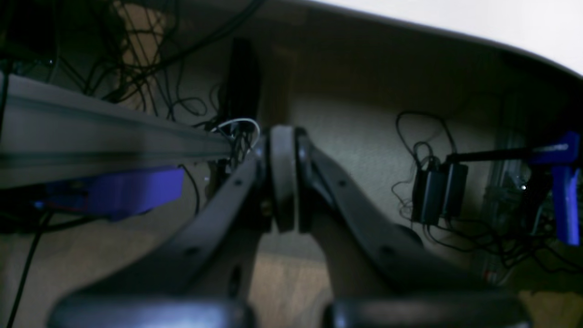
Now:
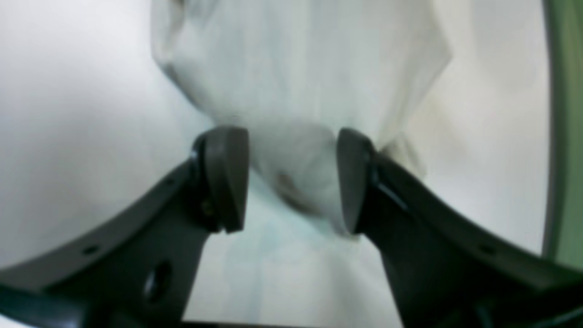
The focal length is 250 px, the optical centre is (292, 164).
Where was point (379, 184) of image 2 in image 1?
on the gripper
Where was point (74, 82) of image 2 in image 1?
out of view
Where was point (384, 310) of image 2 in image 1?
out of view
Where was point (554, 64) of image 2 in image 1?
out of view
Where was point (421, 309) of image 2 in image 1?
on the gripper
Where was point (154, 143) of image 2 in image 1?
out of view
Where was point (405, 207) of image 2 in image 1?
on the gripper
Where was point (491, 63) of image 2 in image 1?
out of view
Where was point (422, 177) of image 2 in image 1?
out of view
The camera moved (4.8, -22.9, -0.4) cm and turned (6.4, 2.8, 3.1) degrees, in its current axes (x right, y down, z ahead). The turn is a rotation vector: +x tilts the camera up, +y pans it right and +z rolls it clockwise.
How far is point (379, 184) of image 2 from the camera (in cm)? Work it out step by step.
In image 1: it moves with the camera, so can't triangulate
Estimated depth ~ 8.1 cm
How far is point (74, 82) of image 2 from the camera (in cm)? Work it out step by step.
In image 1: out of view, so can't triangulate
Estimated depth ~ 16.9 cm
